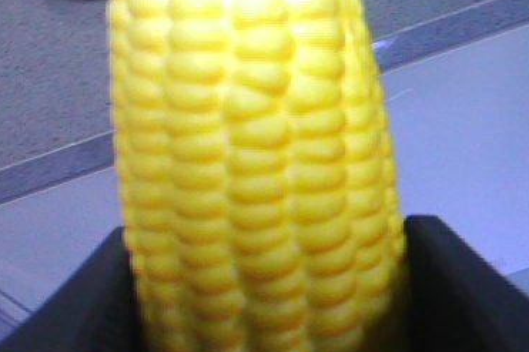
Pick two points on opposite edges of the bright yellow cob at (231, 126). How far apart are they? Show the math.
Actual size ≈ 3.9 cm
Edges: (115, 141), (385, 108)
Apparent size = √((385 − 115)² + (141 − 108)²) = 272 px
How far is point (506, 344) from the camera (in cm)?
7.8
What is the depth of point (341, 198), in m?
0.094
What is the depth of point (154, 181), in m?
0.094
